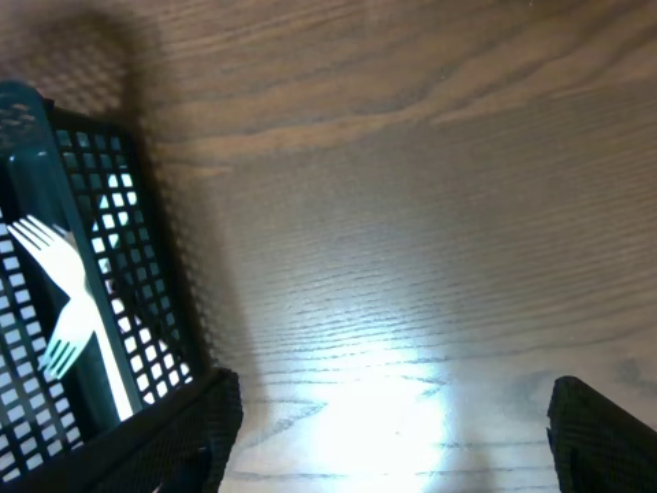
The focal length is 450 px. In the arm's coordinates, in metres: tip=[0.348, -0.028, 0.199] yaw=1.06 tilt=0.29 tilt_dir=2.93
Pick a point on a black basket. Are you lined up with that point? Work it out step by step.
Black basket: pixel (26, 425)
Spot straight below the gripper: (420, 250)
Error right in the image ≈ -0.266 m
Error up in the image ≈ -0.120 m
Image right, in the arm's axes = (cos(yaw), sin(yaw)) = (cos(1.06), sin(1.06)) = (0.489, 0.872)
Image up, in the arm's axes = (-sin(yaw), cos(yaw)) = (-0.872, 0.489)
Move = error right × image right + error up × image up = -0.266 × (0.489, 0.872) + (-0.120) × (-0.872, 0.489) = (-0.025, -0.291) m
New position = tip + move = (0.348, -0.028) + (-0.025, -0.291) = (0.323, -0.319) m
Distance to move = √((-0.025)² + (-0.291)²) = 0.292 m
Lined up (within 0.02 m)? 0.292 ≥ 0.02, so no
